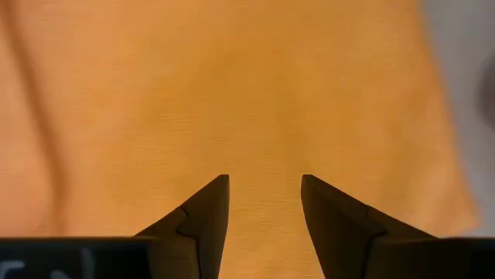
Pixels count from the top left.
Looking through the camera, the orange towel at x=247, y=93 is about 14.3 centimetres away.
Depth aside, aligning with the orange towel at x=247, y=93 needs a move of 0.9 centimetres left and 3.1 centimetres up.
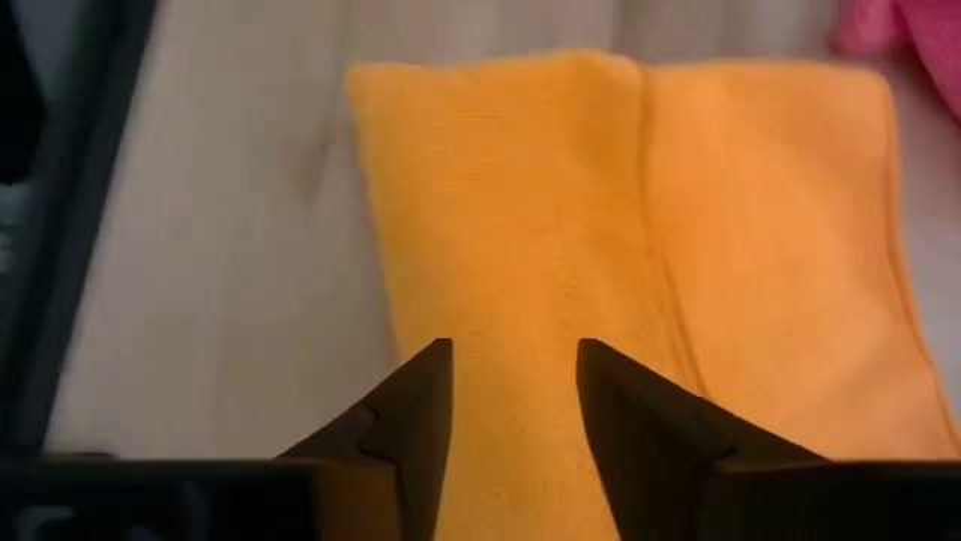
Looking through the camera, the orange towel at x=601, y=226 is about 17.1 centimetres away.
Depth aside, aligning with the orange towel at x=601, y=226 needs a move of 3.3 centimetres right and 1.1 centimetres up.
